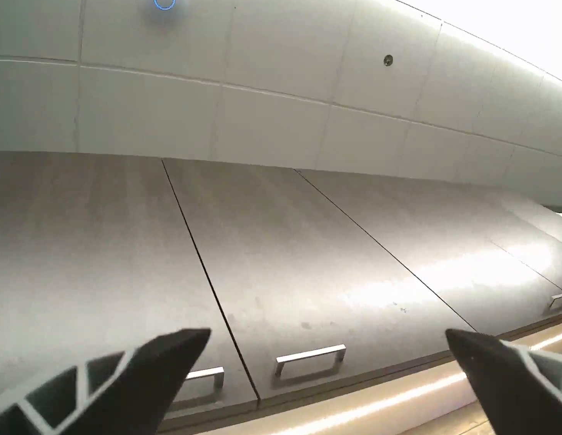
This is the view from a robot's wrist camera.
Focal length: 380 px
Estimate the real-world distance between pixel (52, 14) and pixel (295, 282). 1.475 meters
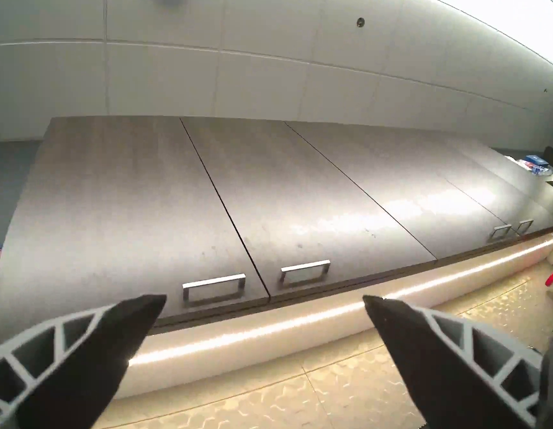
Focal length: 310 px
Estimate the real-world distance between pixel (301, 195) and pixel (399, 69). 2.096 meters
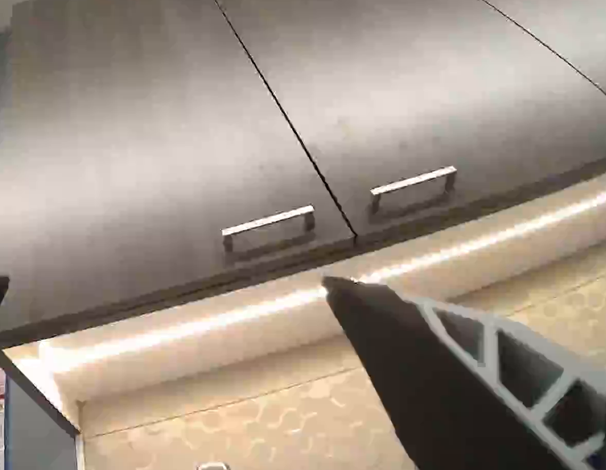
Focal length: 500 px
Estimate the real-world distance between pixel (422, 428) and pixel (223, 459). 0.762 meters
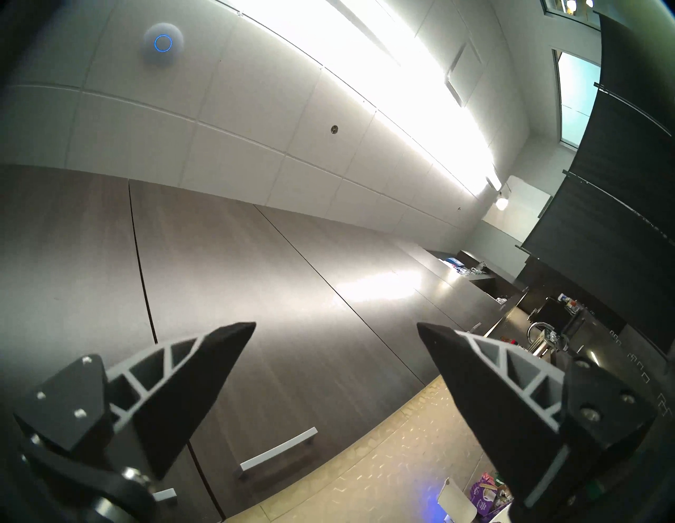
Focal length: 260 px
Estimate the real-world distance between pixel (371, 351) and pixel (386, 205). 2.618 meters
